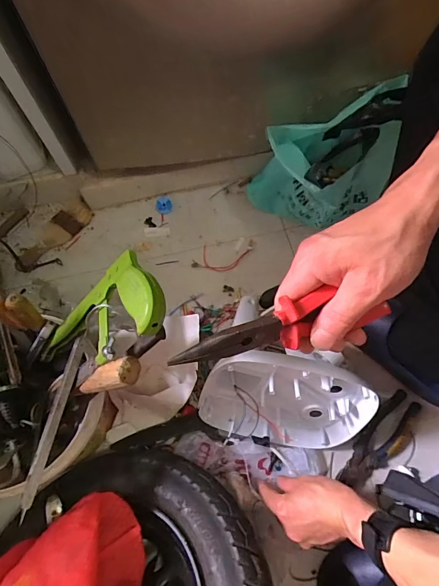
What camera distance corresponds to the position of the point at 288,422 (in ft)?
1.888

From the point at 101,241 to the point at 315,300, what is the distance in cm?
56.6

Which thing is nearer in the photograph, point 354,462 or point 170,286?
point 354,462

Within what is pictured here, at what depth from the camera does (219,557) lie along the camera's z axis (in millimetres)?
403

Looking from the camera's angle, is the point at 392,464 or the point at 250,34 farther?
the point at 392,464

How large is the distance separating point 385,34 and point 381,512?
0.618 meters

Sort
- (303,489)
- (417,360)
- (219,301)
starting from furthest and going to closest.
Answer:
(219,301), (417,360), (303,489)

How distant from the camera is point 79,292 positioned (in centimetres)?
69.5

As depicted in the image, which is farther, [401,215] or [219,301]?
[219,301]

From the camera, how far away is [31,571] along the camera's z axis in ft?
1.203

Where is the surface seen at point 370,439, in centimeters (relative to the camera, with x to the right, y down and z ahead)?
(24.0, 23.2, 57.4)

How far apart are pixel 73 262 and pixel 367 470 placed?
0.639 m

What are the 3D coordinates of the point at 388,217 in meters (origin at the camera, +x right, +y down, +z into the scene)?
(0.115, -0.052, 0.247)

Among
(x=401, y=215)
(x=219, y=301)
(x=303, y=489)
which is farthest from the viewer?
(x=219, y=301)

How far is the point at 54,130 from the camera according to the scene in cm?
61.7

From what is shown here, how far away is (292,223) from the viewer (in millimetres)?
726

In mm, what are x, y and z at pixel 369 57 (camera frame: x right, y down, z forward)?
(228, -357, 550)

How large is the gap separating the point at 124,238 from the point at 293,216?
13.40 inches

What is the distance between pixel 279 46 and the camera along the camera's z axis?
49.3 cm

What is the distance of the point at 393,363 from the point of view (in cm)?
59.3

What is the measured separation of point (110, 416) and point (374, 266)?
463 mm

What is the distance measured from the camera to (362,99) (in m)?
0.584

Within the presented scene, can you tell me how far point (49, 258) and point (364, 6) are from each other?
2.137 ft
